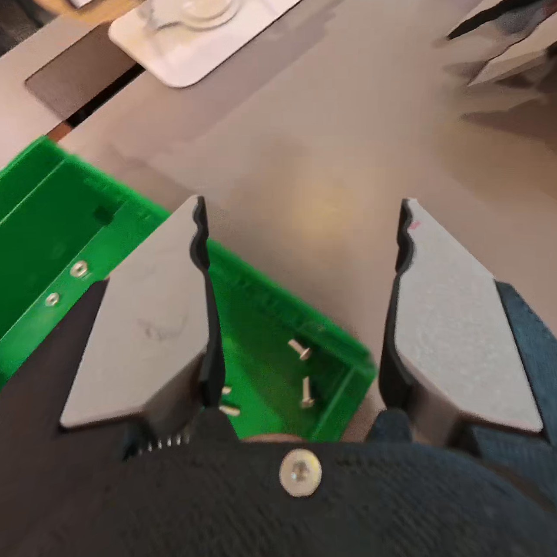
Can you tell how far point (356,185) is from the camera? 12.7 inches
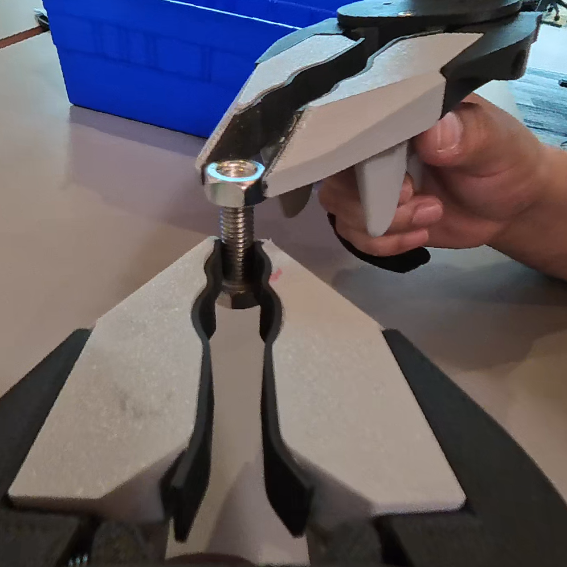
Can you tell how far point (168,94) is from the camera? 14.7 inches
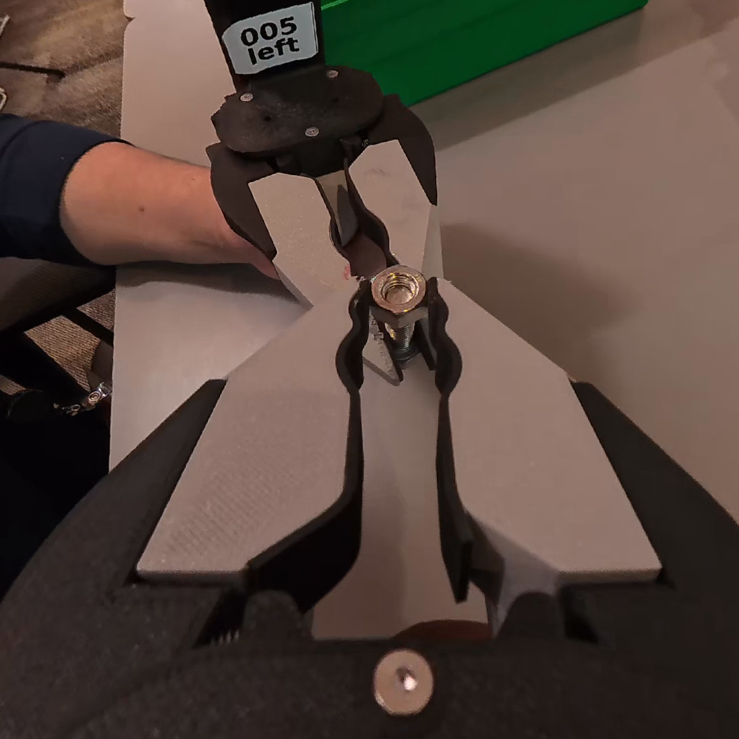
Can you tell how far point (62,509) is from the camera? 15.3 inches
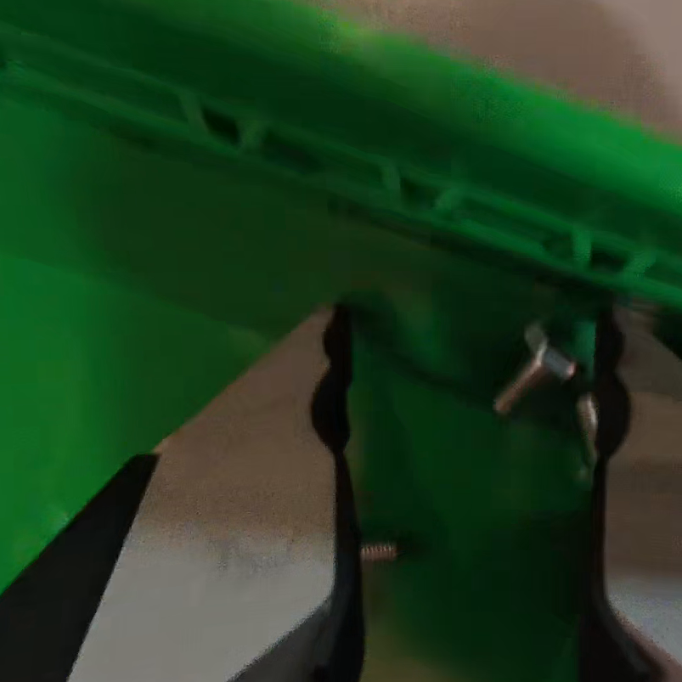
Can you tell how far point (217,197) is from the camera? 6.4 inches
